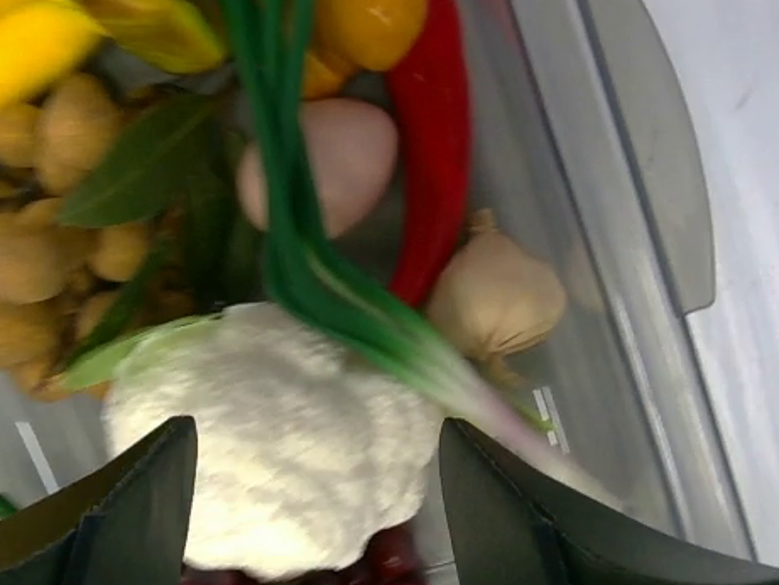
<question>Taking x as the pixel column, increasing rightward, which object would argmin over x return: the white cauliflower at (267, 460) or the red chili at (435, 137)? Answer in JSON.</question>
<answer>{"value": "the white cauliflower"}</answer>
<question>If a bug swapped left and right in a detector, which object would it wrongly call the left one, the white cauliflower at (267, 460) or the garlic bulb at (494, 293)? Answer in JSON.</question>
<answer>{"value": "the garlic bulb"}</answer>
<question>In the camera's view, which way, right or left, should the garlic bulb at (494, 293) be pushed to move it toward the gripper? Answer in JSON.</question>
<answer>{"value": "left"}</answer>
